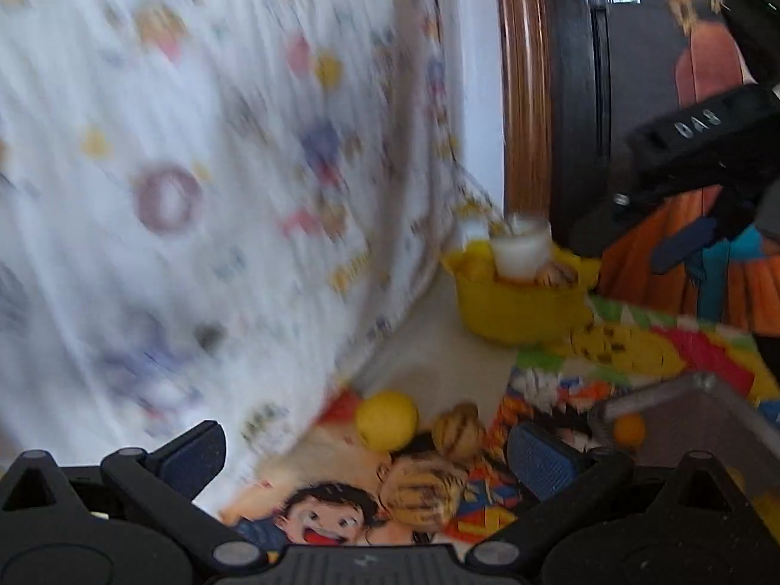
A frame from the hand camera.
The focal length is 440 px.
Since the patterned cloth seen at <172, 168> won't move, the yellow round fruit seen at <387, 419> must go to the left in the image to meet it.
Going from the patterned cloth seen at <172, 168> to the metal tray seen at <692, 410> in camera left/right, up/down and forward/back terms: 45.9 centimeters to the right, 17.7 centimeters down and 19.9 centimeters forward.
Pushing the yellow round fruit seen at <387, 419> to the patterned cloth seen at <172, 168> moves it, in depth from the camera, closer
